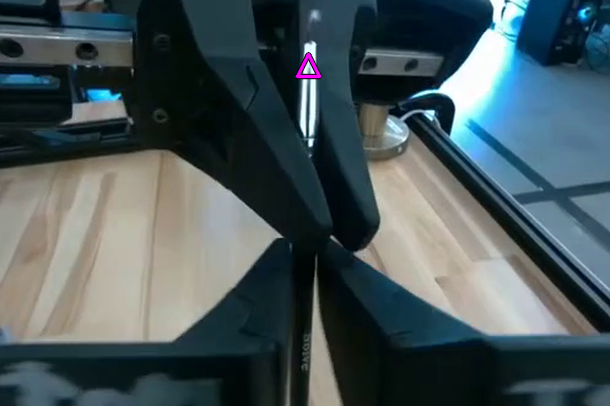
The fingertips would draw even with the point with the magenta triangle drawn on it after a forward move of 20mm.
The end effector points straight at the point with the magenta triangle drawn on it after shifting 1mm to the left and 49mm up.
